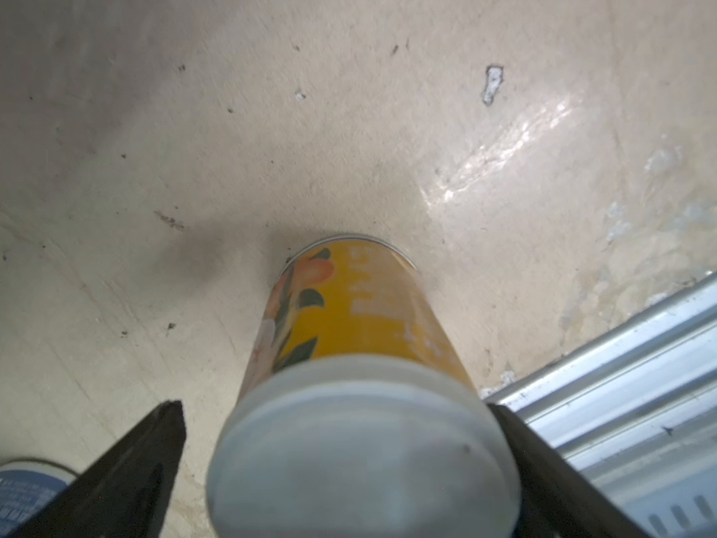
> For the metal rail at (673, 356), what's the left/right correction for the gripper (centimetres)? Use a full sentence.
The off-center distance of the metal rail at (673, 356) from the gripper centerline is 14.0cm to the right.
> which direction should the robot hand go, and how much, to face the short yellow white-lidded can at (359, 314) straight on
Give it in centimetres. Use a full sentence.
Lining the jaws up with the short yellow white-lidded can at (359, 314) requires a translation of 0.5cm to the right and 3.7cm up.
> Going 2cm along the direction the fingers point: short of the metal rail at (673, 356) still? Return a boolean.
true
